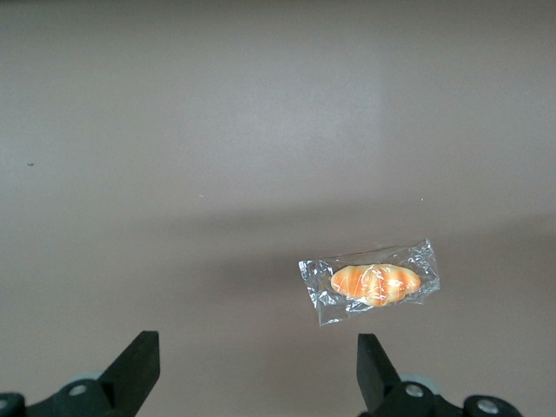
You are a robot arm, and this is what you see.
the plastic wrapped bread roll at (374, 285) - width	2.4 inches
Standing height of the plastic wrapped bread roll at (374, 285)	1.5 inches
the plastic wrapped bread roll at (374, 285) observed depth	19.1 inches
